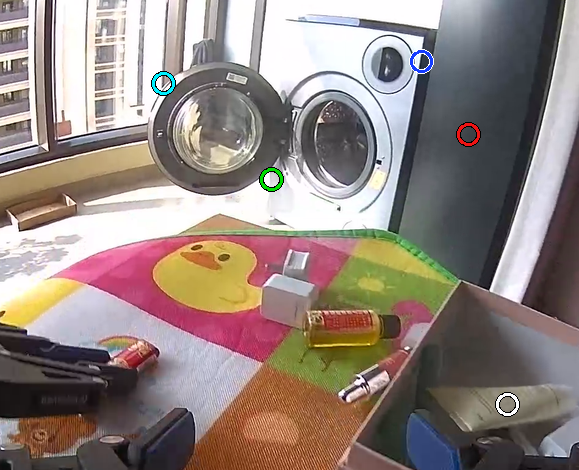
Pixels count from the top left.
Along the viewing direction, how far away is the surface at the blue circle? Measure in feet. 4.0ft or so.
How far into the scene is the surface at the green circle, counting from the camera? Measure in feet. Looks like 6.0ft.
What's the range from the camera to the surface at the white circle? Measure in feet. 0.9ft.
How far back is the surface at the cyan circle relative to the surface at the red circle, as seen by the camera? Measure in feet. Depth difference is 3.5ft.
